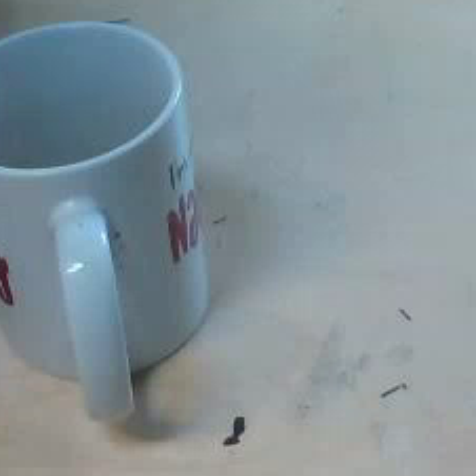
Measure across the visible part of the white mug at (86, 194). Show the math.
True size ~ 12.1 cm
Edge pixels: (35, 30), (141, 367)
Apparent size = sqrt((141 - 35)**2 + (367 - 30)**2) = 353 px
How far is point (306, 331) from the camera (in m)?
0.461
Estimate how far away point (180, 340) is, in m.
0.460
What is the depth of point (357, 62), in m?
0.563
